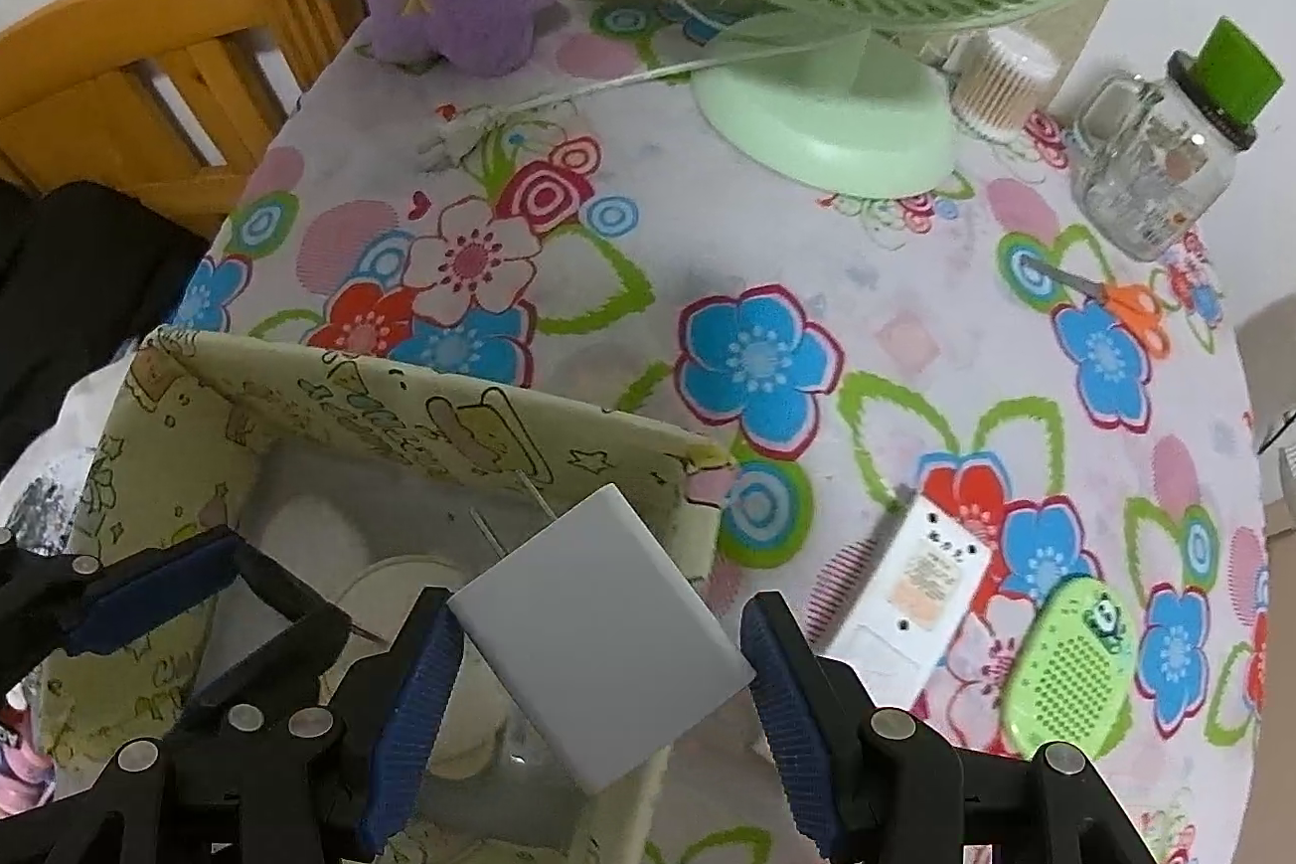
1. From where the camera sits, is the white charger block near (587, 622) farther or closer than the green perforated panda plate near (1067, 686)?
closer
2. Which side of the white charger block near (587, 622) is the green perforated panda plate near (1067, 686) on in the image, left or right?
right
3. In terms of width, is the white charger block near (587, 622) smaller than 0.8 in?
no
